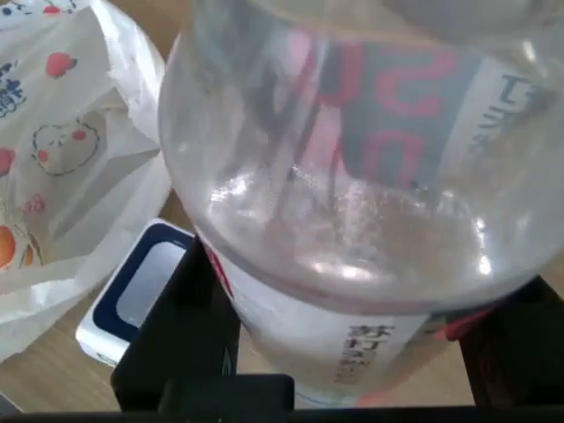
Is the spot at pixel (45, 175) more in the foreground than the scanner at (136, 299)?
no
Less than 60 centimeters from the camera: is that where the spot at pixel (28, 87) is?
yes
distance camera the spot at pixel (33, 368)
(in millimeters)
about 317 millimeters
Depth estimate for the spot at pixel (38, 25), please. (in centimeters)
about 32.3 centimeters
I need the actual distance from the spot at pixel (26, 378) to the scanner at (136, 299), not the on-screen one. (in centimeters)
about 10.9 centimeters
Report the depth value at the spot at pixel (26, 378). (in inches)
about 12.3 inches
